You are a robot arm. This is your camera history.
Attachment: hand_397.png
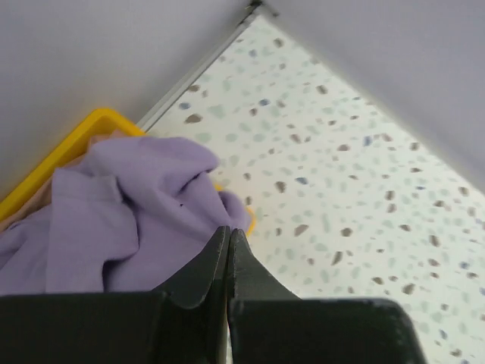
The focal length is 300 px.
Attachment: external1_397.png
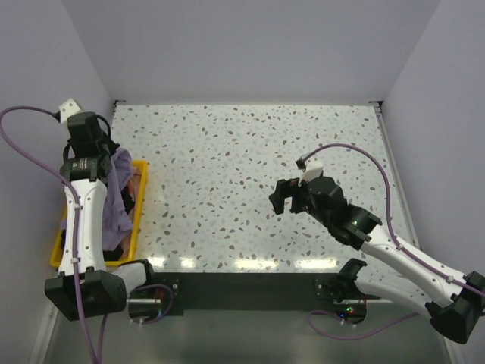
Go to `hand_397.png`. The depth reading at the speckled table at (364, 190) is 505 mm.
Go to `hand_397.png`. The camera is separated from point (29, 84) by 249 mm.
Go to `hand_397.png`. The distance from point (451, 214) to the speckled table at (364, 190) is 184 mm.
